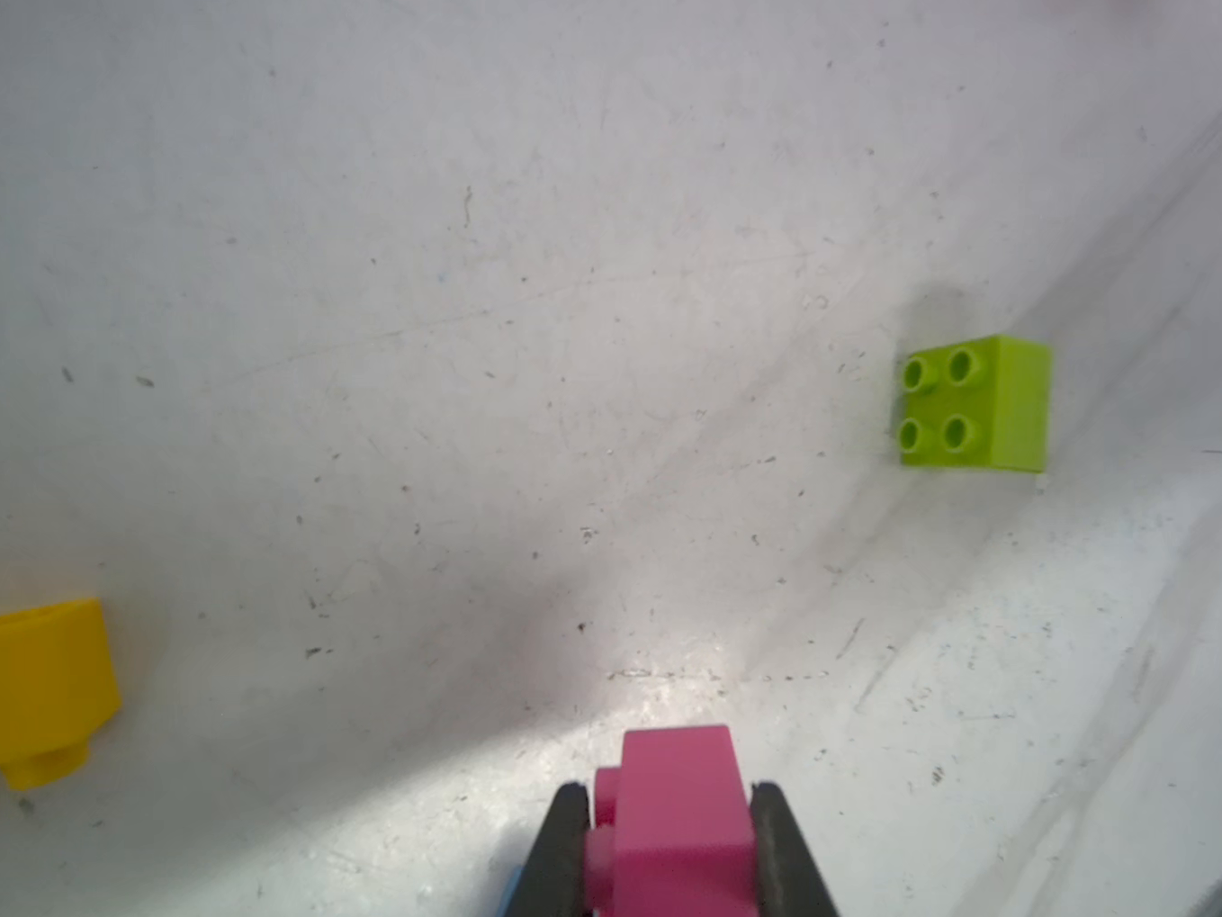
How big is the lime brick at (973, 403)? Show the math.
Actual span ≈ 3.1 cm
Edge pixels: (969, 469), (977, 339)
Span in pixels = √((977 − 969)² + (469 − 339)²) = 130 px
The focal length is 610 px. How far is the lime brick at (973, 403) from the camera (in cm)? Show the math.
Depth = focal length × actual span ÷ span in pixels = 610 × 3.1 ÷ 130 = 14.5 cm
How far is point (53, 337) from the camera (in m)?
0.100
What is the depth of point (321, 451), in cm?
11.6
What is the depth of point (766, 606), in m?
0.158
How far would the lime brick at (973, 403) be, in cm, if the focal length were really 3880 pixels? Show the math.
Depth = focal length × actual span ÷ span in pixels = 3880 × 3.1 ÷ 130 = 92.5 cm
